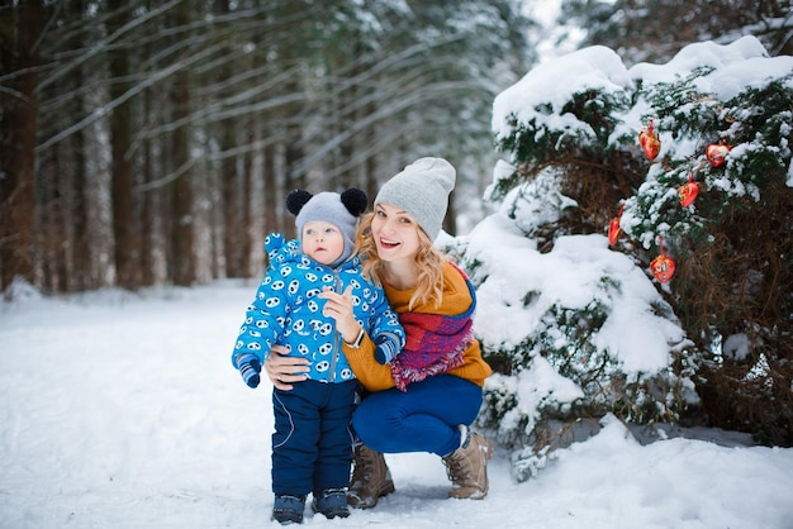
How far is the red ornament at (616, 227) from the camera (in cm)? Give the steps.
Edge pixels: (621, 204), (615, 243)
Real size ~ 20.0 cm
Size in pixels = sqrt((621 - 615)**2 + (243 - 204)**2) = 39 px
Focal length ~ 530 px
Distance from the camera = focal length * real size / size in pixels = 530 * 20.0 / 39 = 271.8 cm
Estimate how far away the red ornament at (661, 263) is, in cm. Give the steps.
Edge pixels: (661, 238), (664, 284)
Real size ~ 20.6 cm
Size in pixels = sqrt((664 - 661)**2 + (284 - 238)**2) = 46 px
Distance from the camera = focal length * real size / size in pixels = 530 * 20.6 / 46 = 237.3 cm
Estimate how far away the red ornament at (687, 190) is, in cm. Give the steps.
Edge pixels: (697, 182), (679, 203)
Real size ~ 11.4 cm
Size in pixels = sqrt((697 - 679)**2 + (203 - 182)**2) = 28 px
Distance from the camera = focal length * real size / size in pixels = 530 * 11.4 / 28 = 215.8 cm
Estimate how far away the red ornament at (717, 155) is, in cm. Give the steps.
Edge pixels: (705, 150), (729, 150)
Real size ~ 10.0 cm
Size in pixels = 729 - 705 = 24 px
Distance from the camera = focal length * real size / size in pixels = 530 * 10.0 / 24 = 220.8 cm
